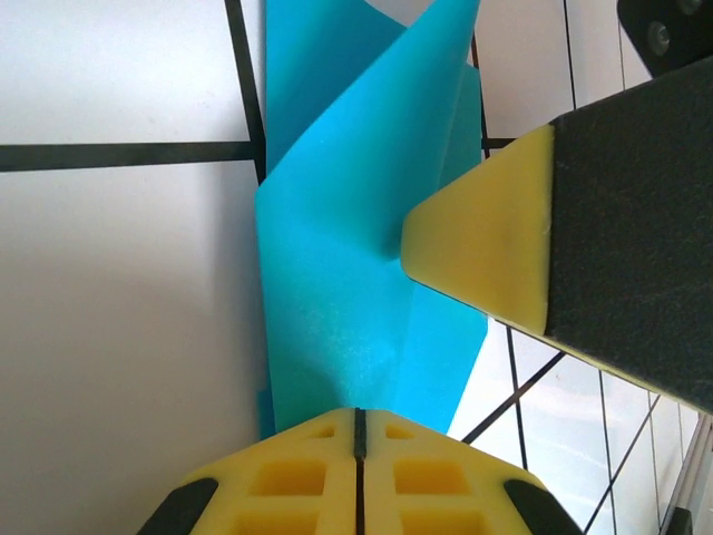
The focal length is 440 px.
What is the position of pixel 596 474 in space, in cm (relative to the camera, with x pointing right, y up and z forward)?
(13.5, -11.4, 24.3)

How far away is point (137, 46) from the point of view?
7.8cm

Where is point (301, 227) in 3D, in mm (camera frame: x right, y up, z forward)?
(-11, 9, 95)

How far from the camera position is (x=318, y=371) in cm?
9.7

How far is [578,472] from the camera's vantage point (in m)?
0.225

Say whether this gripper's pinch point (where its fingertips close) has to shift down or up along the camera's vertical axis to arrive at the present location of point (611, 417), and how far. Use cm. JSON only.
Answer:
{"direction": "down", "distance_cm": 5.5}

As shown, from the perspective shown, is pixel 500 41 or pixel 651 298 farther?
pixel 500 41

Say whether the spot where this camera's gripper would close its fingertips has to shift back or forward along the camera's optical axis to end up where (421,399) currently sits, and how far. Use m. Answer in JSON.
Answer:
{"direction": "forward", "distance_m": 0.031}

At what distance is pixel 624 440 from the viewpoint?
0.926 feet

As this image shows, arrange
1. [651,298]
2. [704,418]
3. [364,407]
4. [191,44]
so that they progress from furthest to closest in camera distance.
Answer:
[704,418] → [364,407] → [191,44] → [651,298]

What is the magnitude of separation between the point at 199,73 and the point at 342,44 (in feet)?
0.140

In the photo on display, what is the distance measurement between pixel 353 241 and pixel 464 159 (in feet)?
0.225

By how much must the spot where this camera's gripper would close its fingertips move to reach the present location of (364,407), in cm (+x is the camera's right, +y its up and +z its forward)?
(0.1, 0.1, 1.2)

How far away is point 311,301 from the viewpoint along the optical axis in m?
0.096

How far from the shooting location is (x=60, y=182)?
70mm

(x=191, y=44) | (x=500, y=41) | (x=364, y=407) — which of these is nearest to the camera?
(x=191, y=44)

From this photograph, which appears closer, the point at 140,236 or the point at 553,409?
the point at 140,236

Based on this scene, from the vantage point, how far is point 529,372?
18.7 centimetres

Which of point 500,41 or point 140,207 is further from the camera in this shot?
point 500,41

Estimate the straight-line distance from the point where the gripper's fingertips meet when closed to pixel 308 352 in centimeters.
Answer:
2.0

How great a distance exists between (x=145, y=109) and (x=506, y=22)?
15.8 centimetres

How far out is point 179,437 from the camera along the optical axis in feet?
0.272

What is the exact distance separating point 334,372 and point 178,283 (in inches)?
1.52

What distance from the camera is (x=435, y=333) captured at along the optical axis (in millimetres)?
128

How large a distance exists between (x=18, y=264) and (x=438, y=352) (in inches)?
3.99

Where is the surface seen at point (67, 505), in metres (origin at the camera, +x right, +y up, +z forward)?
(-0.046, -0.038, 0.070)

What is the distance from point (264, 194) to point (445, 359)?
75 millimetres
